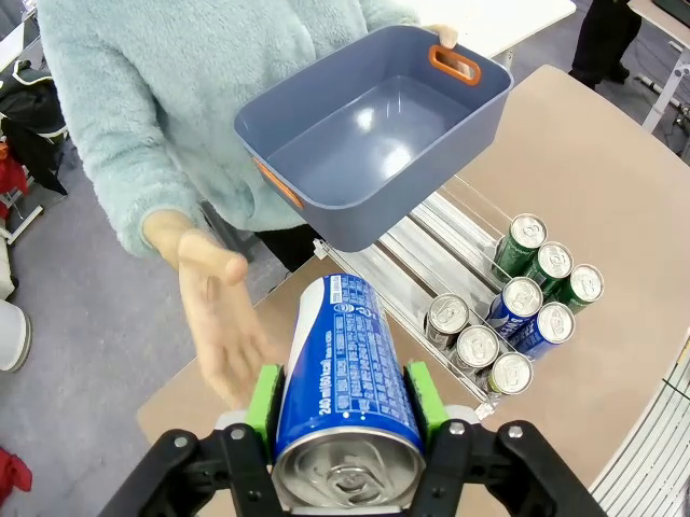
farther from camera: the dispenser at 419,255 or the cans at 520,310? Answer in a sentence.

Comparing how far the dispenser at 419,255 and the cans at 520,310 are from the camera, the farther is the dispenser.

which is deeper the tub at 372,139 or the blue can at 347,393
Answer in a sentence.

In terms of distance to the camera, between the tub at 372,139 and the blue can at 347,393 the larger belongs to the tub.

What's nearer the camera in this picture, the spot at pixel 639,147 or the spot at pixel 135,397? Answer in a sentence.

From the camera's viewpoint, the closer of the spot at pixel 639,147 and the spot at pixel 135,397 is the spot at pixel 639,147.

Compare the spot at pixel 175,211 with the spot at pixel 592,183: which one is closer to the camera? Answer in a sentence.

For the spot at pixel 175,211 versus the spot at pixel 592,183, closer to the camera is the spot at pixel 175,211.

What distance separates the spot at pixel 102,315 from the camera? Answer in a sentence.

The camera sees the spot at pixel 102,315 at a depth of 65.2 inches.

